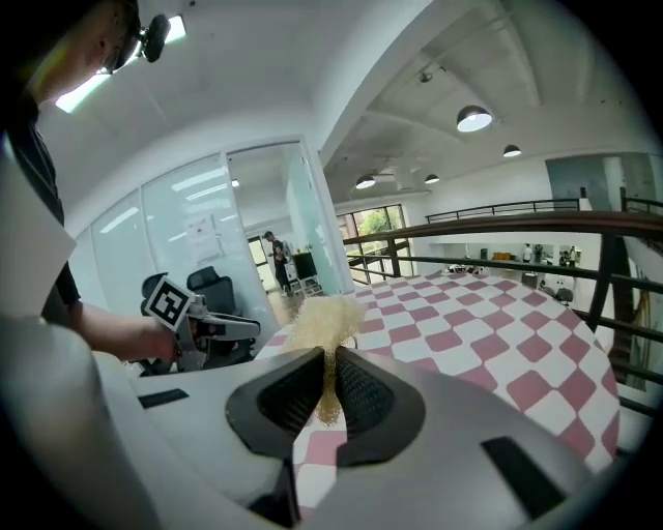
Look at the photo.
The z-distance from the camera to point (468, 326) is 0.32 meters.
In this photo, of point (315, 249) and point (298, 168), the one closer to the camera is point (298, 168).
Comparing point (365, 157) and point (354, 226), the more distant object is point (354, 226).
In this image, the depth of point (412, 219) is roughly 5.93 meters.
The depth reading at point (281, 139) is 1.44 meters.
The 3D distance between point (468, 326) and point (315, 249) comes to 2.18 meters.
